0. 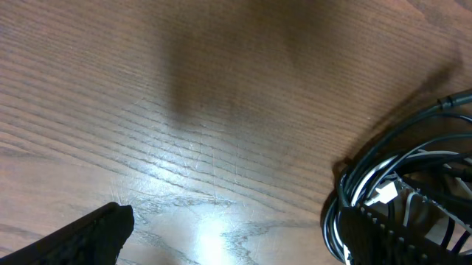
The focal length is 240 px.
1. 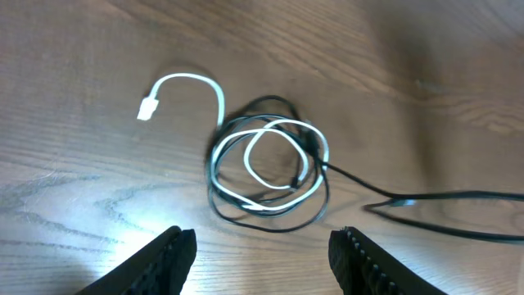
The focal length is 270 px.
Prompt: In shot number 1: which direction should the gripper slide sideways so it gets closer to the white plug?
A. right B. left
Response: B. left

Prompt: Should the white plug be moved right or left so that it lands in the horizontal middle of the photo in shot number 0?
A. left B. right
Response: A. left

